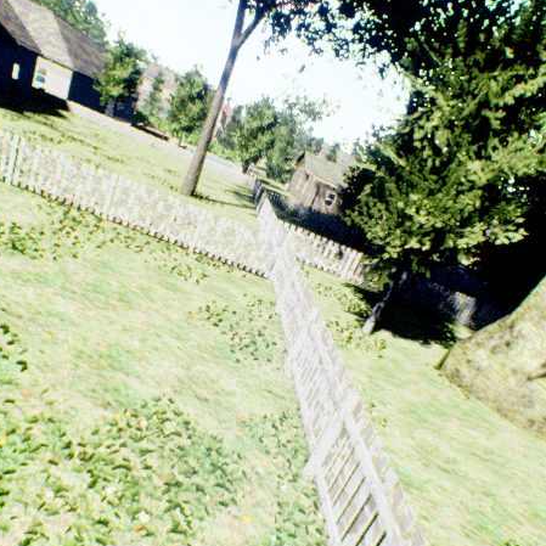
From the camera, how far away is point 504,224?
29.0 ft

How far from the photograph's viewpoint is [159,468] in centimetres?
397

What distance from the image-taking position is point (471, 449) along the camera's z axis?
22.9ft

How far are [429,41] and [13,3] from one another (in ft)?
160

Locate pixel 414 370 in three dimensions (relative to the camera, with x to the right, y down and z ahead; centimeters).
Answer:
(354, 246, 964)

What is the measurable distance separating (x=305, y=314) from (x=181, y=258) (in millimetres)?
4704

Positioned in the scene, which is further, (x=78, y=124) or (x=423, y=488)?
(x=78, y=124)

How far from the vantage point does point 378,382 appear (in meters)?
8.12

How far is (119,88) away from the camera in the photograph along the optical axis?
1429 inches

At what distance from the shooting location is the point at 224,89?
18815mm

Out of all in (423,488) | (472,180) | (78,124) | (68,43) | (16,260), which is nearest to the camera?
(423,488)

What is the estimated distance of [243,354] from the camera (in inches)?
272

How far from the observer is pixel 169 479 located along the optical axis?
152 inches

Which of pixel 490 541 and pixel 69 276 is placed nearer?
pixel 490 541

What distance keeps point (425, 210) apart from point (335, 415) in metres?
5.46

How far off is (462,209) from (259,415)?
6.61m

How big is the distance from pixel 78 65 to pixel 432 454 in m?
47.9

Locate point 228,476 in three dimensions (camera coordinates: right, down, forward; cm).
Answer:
(-50, 227, 422)

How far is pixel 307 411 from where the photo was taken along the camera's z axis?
5.49 metres

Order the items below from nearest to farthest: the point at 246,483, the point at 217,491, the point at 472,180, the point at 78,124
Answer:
the point at 217,491 → the point at 246,483 → the point at 472,180 → the point at 78,124

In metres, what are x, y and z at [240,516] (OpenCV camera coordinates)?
(-0.33, 2.46, 3.81)

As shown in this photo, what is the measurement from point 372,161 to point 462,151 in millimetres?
1973

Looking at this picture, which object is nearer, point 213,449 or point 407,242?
point 213,449
